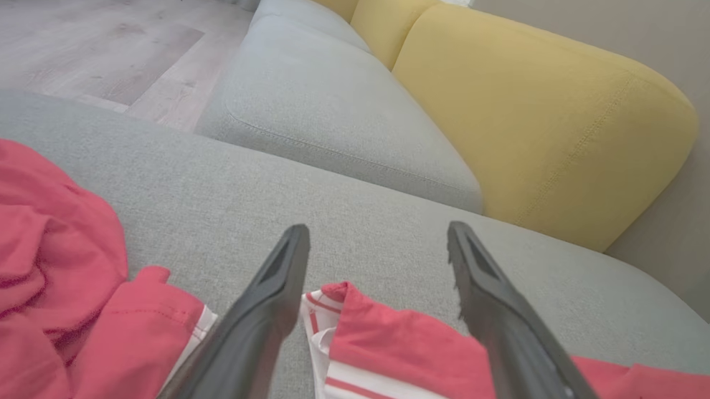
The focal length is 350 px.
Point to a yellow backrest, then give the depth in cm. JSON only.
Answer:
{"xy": [540, 116], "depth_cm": 69.4}

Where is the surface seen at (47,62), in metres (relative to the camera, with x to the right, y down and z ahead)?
(-0.973, -0.435, 1.128)

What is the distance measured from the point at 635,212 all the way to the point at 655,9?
554mm

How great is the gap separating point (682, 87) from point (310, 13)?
1665 millimetres

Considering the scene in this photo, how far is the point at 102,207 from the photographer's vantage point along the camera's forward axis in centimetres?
22.6

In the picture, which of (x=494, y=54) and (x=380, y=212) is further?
(x=494, y=54)

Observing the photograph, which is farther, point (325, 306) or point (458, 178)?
point (458, 178)

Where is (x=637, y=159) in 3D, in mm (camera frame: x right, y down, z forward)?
(539, -77, 627)

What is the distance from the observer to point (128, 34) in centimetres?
160.7

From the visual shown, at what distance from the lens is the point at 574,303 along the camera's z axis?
36.8 centimetres

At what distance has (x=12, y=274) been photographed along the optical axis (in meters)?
0.159

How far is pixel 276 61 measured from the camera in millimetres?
803

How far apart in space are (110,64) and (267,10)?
0.681 metres

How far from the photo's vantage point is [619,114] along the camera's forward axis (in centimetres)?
58.5

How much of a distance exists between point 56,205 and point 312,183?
22.7cm

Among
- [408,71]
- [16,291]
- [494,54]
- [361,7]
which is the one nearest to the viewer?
[16,291]

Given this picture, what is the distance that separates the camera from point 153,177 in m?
0.298

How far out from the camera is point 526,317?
0.227 feet
